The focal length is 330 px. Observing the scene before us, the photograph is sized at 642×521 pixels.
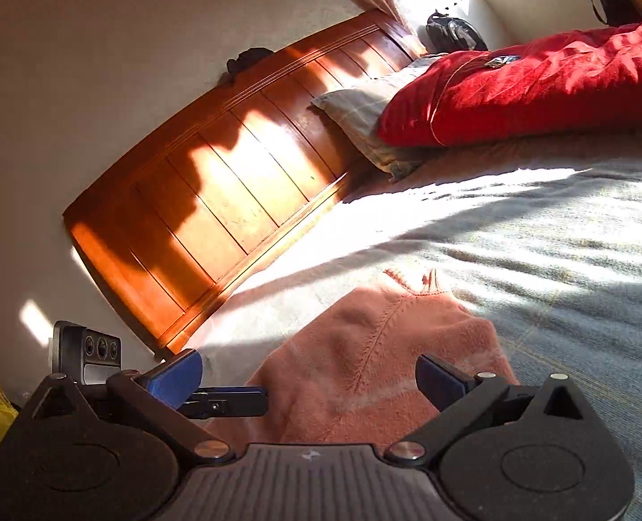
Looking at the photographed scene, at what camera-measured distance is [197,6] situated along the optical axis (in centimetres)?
92.3

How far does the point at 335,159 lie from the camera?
1.058 metres

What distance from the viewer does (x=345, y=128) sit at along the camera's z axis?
998 millimetres

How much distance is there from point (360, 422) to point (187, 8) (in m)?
1.390

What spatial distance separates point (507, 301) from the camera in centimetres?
29.6

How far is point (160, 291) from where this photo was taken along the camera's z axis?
889 millimetres

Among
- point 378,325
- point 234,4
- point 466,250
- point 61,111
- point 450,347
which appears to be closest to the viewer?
point 450,347

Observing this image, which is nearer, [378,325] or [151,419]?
[151,419]

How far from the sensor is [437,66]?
854 mm

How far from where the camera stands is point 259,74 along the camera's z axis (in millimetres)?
989

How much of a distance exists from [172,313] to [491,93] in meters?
0.995

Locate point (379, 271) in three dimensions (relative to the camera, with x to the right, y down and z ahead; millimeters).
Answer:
(93, 17, 523)

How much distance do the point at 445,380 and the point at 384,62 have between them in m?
1.322

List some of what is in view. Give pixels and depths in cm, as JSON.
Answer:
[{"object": "checked pillow", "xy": [356, 108], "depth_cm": 96.2}, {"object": "sweater", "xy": [366, 363], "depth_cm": 27.4}, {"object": "wooden headboard", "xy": [214, 192], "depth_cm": 94.4}]

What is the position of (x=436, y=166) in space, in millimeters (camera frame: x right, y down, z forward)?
(285, -235, 768)

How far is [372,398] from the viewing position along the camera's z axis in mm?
237

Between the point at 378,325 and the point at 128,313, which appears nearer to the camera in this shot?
the point at 378,325

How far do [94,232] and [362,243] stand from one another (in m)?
0.781
